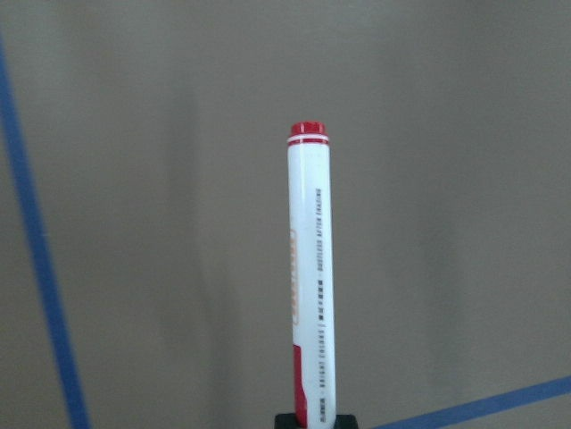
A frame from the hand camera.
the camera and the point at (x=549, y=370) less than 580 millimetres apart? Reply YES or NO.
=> YES
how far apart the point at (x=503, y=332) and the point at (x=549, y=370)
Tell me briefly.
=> ~38 millimetres
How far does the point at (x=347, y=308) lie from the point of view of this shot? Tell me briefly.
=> Looks like 240 millimetres.
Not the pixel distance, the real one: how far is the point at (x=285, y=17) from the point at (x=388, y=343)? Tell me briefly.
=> Roughly 200 millimetres in a straight line.
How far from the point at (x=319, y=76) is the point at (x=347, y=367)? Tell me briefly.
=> About 170 millimetres, straight-line.
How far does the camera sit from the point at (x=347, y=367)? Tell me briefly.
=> Depth: 236 millimetres.
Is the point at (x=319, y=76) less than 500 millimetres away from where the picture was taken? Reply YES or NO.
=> YES
